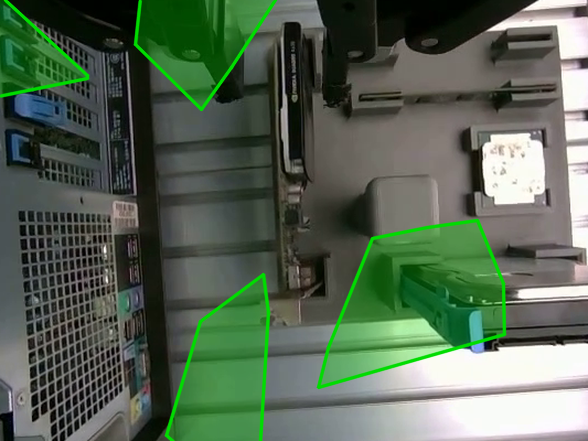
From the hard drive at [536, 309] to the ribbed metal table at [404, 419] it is 19 cm.
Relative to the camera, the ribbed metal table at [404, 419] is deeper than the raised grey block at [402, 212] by 14 cm.
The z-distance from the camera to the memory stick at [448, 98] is 30 cm.
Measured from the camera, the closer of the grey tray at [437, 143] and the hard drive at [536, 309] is the hard drive.
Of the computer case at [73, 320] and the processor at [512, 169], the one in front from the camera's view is the computer case.
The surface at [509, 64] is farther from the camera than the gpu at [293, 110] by 7 cm.
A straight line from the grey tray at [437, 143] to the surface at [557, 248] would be 11 cm long.
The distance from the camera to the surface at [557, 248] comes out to 28 cm.
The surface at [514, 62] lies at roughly 31 cm from the camera.
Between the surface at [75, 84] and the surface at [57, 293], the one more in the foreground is the surface at [57, 293].
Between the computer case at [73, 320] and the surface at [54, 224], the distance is 5 cm.
